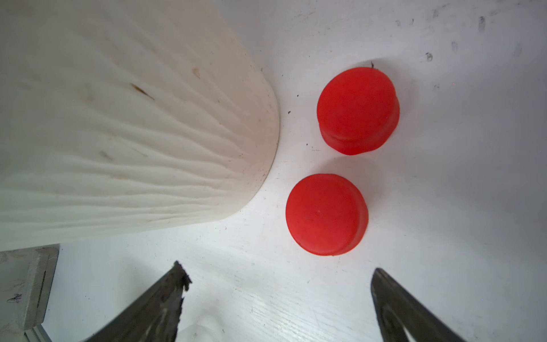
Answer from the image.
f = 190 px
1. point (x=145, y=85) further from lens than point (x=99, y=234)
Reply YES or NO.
NO
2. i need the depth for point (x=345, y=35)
about 21.4 cm
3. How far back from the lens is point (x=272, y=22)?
about 27.0 cm
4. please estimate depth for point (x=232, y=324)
about 21.8 cm
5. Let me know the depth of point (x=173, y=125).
about 11.4 cm
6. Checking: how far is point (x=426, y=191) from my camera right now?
about 15.5 cm
